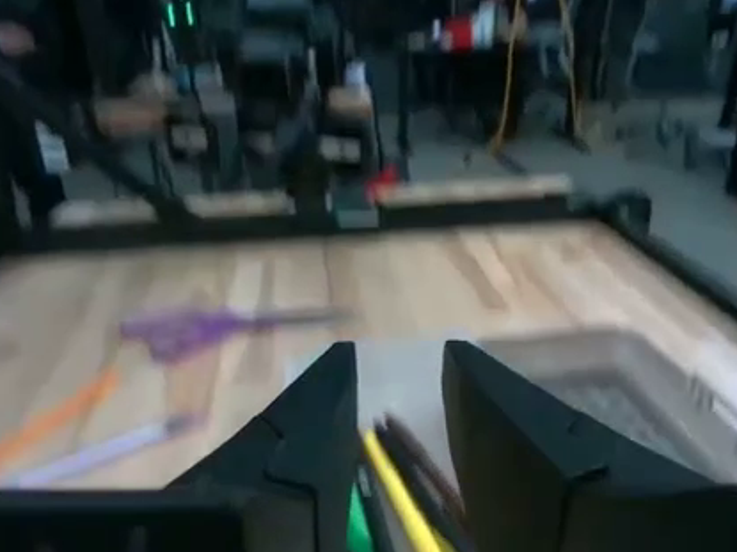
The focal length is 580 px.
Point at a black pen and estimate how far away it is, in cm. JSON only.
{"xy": [373, 506], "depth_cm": 32.4}
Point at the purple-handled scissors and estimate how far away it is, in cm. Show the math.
Location: (176, 332)
Edge pixels: (144, 340), (341, 311)
Apparent size = sqrt((341 - 144)^2 + (340 - 311)^2) = 199 px
True size ≈ 18.3 cm
Distance from the camera = focal length * true size / apparent size = 580 * 18.3 / 199 = 53.3 cm
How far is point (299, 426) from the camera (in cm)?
7.1
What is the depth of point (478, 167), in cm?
395.3
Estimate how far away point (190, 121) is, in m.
0.521
